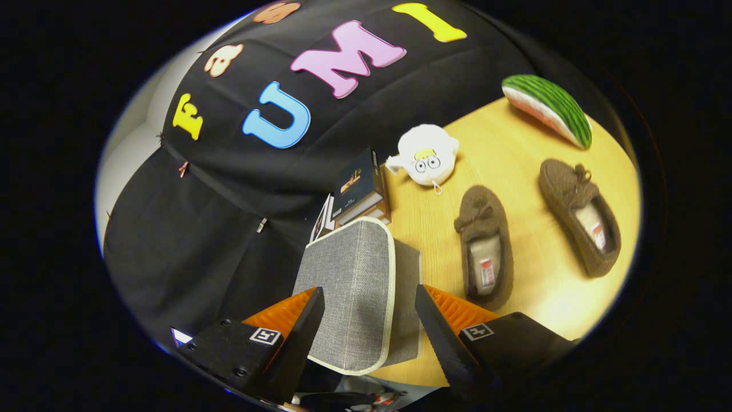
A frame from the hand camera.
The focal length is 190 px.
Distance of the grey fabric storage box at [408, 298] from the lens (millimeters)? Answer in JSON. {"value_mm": 284}
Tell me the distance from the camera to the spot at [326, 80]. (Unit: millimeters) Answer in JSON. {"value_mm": 508}
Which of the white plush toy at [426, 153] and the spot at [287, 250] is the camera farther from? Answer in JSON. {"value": "spot at [287, 250]"}
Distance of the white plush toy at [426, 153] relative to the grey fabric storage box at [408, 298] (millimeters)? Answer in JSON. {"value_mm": 349}
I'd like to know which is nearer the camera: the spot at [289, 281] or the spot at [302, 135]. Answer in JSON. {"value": "spot at [302, 135]"}
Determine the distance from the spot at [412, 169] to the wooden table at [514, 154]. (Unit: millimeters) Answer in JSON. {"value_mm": 259}
